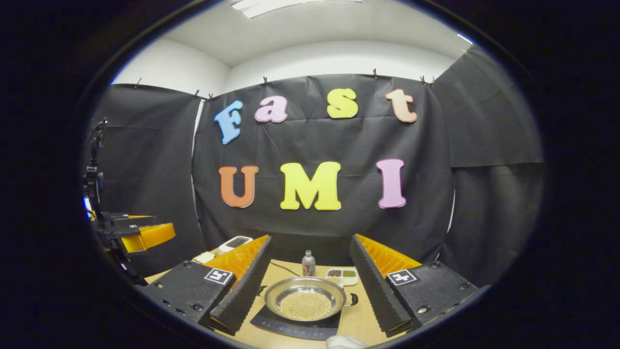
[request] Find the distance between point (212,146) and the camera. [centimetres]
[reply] Around 101.1 cm.
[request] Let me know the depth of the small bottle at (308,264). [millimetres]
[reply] Around 605 mm.
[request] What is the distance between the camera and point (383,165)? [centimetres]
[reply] Around 78.6 cm.
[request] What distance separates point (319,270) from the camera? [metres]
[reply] Around 0.707 m.
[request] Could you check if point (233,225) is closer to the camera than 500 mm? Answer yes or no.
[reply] No.
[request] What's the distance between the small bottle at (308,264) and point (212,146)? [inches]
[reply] Around 43.9 in.
